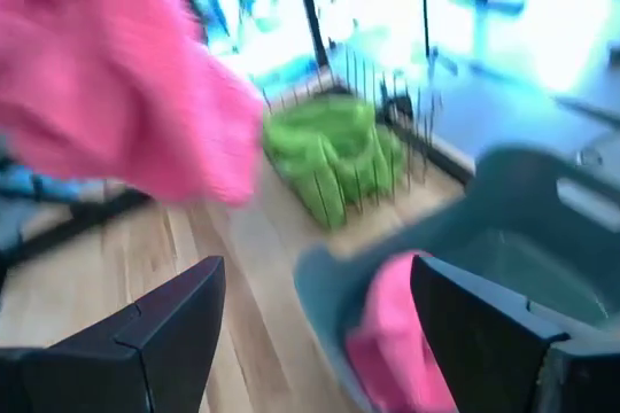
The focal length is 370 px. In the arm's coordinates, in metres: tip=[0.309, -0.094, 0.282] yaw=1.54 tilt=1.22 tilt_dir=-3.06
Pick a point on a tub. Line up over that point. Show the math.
Tub: at (511, 218)
Where the gripper would land: below the image
Error right in the image: about 0.169 m
Error up in the image: about 0.232 m
Image right, in the arm's axes = (cos(yaw), sin(yaw)) = (cos(1.54), sin(1.54)) = (0.031, 1.000)
Image up, in the arm's axes = (-sin(yaw), cos(yaw)) = (-1.000, 0.031)
Move = error right * image right + error up * image up = 0.169 * (0.031, 1.000) + 0.232 * (-1.000, 0.031) = (-0.227, 0.176) m
Goal = tip + move = (0.309, -0.094) + (-0.227, 0.176) = (0.082, 0.082) m
Distance to move = sqrt((-0.227)^2 + 0.176^2) = 0.287 m
Lined up already (within 0.02 m)? 0.287 >= 0.02, so no
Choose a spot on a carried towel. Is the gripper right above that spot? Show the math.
Carried towel: at (74, 93)
Where the gripper would land: below the image
Error right in the image: about -0.082 m
Error up in the image: about 0.065 m
Image right, in the arm's axes = (cos(yaw), sin(yaw)) = (cos(1.54), sin(1.54)) = (0.031, 1.000)
Image up, in the arm's axes = (-sin(yaw), cos(yaw)) = (-1.000, 0.031)
Move = error right * image right + error up * image up = -0.082 * (0.031, 1.000) + 0.065 * (-1.000, 0.031) = (-0.068, -0.080) m
Goal = tip + move = (0.309, -0.094) + (-0.068, -0.080) = (0.241, -0.174) m
Distance to move = sqrt((-0.068)^2 + (-0.080)^2) = 0.105 m
Lined up (within 0.02 m)? 0.105 >= 0.02, so no
